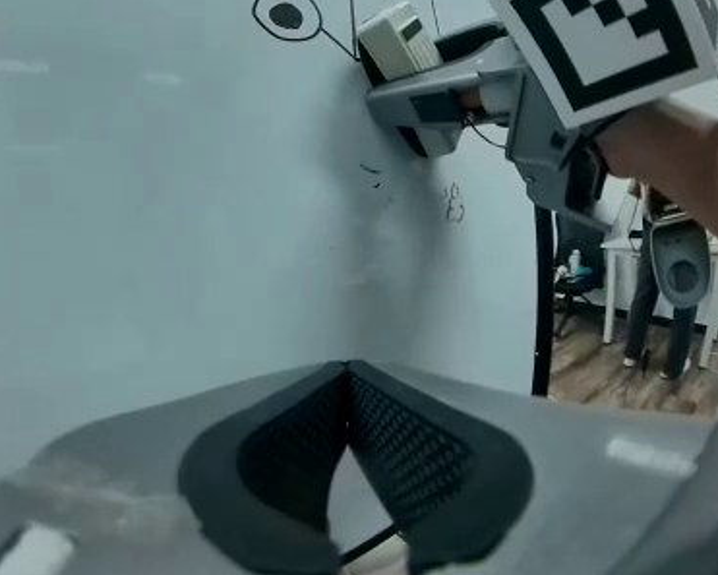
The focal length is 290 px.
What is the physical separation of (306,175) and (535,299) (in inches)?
14.75

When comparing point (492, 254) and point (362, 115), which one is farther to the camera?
point (492, 254)

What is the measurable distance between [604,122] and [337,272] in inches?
6.92

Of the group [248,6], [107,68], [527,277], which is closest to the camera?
[107,68]

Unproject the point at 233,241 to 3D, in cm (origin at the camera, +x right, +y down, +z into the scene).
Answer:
(-7.1, -2.4, 15.4)

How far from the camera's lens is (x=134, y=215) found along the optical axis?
4.76 inches

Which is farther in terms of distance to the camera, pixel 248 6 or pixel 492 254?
pixel 492 254

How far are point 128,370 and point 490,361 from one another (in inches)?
13.60

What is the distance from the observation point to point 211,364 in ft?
0.520

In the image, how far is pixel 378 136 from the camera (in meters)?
0.199

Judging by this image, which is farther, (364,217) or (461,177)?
(461,177)

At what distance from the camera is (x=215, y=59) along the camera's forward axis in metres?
0.123

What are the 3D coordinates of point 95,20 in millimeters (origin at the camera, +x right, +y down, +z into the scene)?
(-145, -135, 78)

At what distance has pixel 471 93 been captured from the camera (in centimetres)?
12.5

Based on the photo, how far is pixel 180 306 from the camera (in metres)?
0.144

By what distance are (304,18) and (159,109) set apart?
4.86 inches

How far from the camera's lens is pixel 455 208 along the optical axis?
0.863ft

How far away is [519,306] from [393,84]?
0.323 metres

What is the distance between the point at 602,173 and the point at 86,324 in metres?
0.288

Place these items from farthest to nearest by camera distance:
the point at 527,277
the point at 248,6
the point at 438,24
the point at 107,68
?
the point at 527,277
the point at 438,24
the point at 248,6
the point at 107,68

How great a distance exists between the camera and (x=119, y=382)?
13.0 centimetres

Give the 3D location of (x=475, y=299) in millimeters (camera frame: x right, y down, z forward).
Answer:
(120, 15, 300)

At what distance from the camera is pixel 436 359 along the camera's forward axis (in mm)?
275
